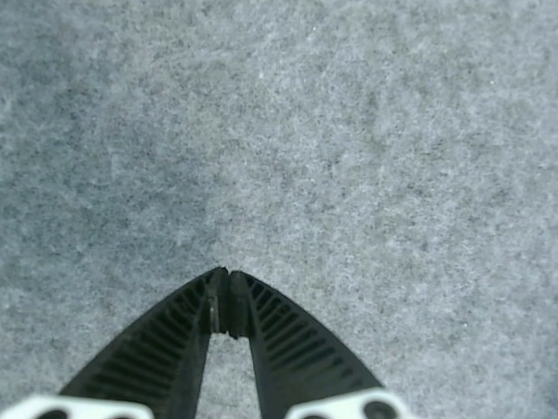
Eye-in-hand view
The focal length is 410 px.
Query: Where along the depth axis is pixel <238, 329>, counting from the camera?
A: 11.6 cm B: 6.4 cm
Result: A
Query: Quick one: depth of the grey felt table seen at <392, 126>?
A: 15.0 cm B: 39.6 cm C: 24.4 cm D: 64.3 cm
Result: A
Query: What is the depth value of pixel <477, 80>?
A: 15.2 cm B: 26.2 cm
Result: A
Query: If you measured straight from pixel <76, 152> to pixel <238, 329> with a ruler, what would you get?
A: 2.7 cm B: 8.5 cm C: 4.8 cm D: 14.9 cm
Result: B
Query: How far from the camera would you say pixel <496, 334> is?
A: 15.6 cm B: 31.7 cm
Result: A
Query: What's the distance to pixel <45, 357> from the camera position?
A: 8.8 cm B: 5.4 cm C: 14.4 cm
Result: C
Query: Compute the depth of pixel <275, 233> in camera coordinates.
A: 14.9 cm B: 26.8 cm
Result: A
